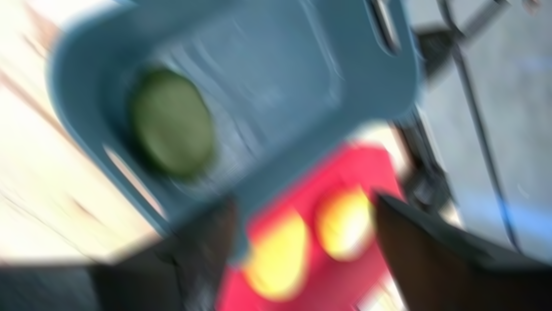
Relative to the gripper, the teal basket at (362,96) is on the right.
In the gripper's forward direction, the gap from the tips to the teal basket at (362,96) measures 15.2 cm.
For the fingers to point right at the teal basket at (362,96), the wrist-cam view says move up.
